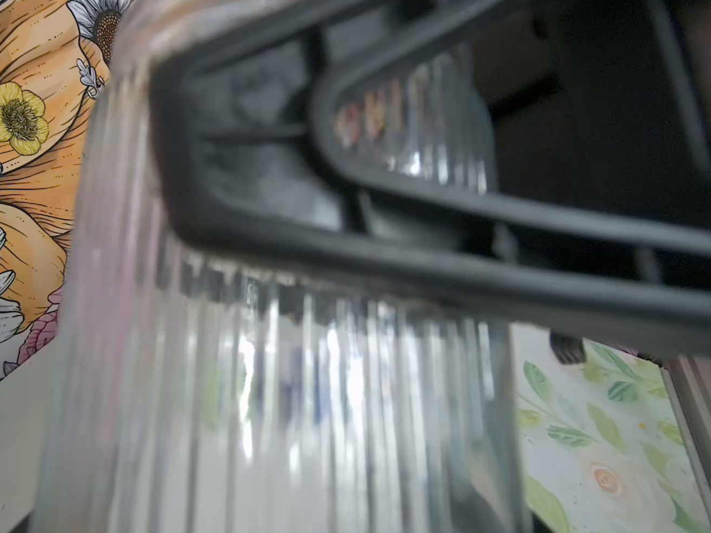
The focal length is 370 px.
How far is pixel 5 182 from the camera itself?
0.996 feet

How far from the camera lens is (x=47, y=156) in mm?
336

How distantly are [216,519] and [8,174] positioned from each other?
0.431 meters

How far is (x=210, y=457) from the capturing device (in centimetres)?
5.2

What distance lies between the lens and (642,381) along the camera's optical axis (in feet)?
1.841

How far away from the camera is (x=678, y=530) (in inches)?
16.78

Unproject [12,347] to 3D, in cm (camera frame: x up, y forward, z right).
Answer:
(-9.1, 36.5, -40.3)

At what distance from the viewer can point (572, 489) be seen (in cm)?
42.9

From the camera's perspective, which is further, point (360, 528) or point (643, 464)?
point (643, 464)

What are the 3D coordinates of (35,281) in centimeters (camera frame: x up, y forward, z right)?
(-1.8, 36.6, -37.6)

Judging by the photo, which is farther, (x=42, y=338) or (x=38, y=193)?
(x=42, y=338)

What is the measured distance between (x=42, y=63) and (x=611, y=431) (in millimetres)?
722

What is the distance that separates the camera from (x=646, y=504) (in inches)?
17.21

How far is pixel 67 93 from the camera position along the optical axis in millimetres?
337

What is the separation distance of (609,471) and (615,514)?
4.3 cm

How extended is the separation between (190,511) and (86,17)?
0.477 m

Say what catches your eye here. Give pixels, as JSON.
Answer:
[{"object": "empty jar", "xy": [282, 414]}]

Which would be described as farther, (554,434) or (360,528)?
(554,434)
